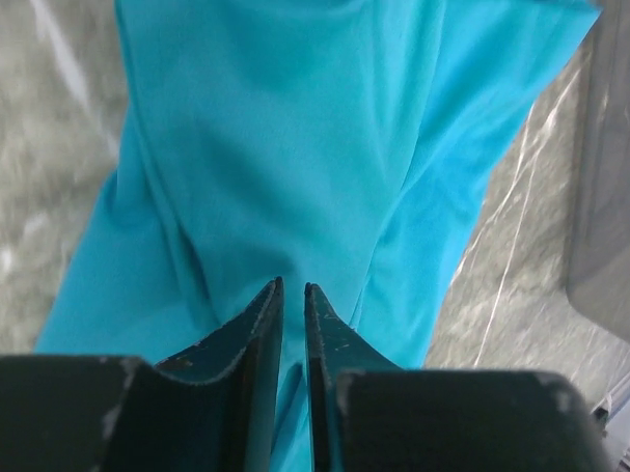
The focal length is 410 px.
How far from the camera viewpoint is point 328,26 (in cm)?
15.7

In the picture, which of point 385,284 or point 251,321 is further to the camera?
point 385,284

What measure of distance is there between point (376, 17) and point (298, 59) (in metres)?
0.04

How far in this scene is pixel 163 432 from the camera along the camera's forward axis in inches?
1.59

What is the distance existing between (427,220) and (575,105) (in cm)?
16.2

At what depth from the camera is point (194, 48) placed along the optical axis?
13.7 centimetres

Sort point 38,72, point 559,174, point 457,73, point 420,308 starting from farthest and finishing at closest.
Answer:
point 559,174 > point 420,308 > point 457,73 > point 38,72

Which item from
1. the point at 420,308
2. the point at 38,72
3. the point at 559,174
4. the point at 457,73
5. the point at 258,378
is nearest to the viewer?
the point at 258,378

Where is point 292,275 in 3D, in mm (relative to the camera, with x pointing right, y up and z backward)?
(-10, -17, -178)

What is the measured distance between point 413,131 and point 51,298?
0.17m

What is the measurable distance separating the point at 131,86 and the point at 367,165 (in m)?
0.10

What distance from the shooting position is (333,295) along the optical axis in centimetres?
19.0

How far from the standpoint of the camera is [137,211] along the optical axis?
144mm

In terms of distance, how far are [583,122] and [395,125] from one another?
7.76 inches

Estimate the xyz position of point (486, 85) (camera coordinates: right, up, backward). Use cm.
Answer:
(8.4, 7.3, -19.9)

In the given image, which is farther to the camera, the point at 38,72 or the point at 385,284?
the point at 385,284

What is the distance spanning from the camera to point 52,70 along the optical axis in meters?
0.12

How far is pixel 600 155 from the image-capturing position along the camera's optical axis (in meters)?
0.32

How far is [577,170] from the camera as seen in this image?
0.32 meters

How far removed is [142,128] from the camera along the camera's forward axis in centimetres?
13.6

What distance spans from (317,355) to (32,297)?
110 millimetres

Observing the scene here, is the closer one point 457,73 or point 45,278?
point 45,278

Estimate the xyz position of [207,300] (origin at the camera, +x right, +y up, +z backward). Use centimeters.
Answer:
(-4.4, -2.6, -16.5)
